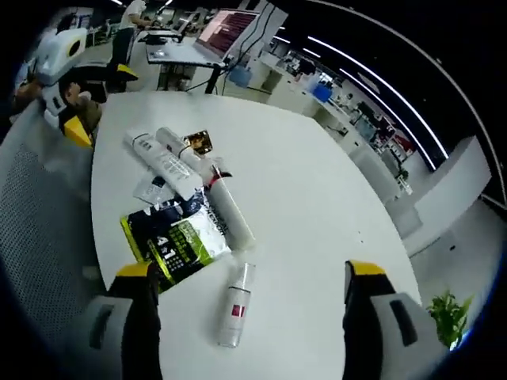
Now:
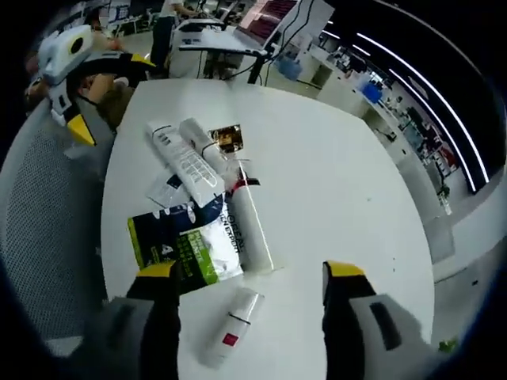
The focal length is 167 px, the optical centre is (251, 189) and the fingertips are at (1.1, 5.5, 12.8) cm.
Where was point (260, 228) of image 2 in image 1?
[239, 212]
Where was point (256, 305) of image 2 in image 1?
[250, 274]
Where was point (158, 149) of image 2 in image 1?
[139, 154]
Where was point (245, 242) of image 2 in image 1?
[228, 226]
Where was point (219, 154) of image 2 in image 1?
[194, 156]
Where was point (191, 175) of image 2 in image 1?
[174, 174]
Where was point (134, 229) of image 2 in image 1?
[128, 226]
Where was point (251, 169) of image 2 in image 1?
[223, 165]
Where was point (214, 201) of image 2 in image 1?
[196, 195]
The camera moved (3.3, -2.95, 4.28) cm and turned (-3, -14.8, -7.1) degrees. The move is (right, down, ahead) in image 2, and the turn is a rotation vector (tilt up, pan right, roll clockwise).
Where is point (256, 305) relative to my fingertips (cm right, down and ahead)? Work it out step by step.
Same point in image 1: (250, 274)
Lens distortion: too large to triangulate
Depth ≈ 15.9 cm
Right of the camera ≈ 0.5 cm
Down from the camera ≈ 13.3 cm
From the fingertips = (right, down, depth) − fingertips = (0.5, 13.3, 15.9) − (1.1, 5.5, 12.8) = (-0.6, 7.8, 3.1) cm
Would closing now pinch that exact spot? no
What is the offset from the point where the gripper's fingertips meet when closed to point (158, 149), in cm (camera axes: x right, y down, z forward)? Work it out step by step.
Same point in image 1: (139, 154)
Lens distortion: too large to triangulate
Depth ≈ 23.8 cm
Right of the camera ≈ -15.3 cm
Down from the camera ≈ -6.7 cm
From the fingertips = (right, down, depth) − fingertips = (-15.3, -6.7, 23.8) − (1.1, 5.5, 12.8) = (-16.4, -12.2, 11.0) cm
Would closing now pinch that exact spot? no
